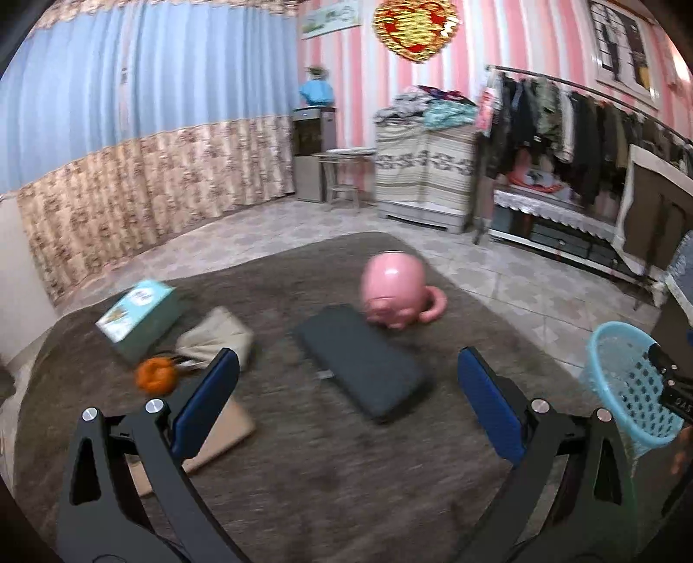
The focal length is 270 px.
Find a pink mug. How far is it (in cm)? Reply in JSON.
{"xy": [396, 288], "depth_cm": 29.4}
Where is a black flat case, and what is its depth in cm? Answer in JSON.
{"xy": [361, 372], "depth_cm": 24.4}
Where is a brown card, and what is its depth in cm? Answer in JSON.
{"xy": [216, 437], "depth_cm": 18.7}
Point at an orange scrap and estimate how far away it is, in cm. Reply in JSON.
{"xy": [156, 374], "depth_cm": 21.7}
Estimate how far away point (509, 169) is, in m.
1.636
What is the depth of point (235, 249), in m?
1.765
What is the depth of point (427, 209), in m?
1.936
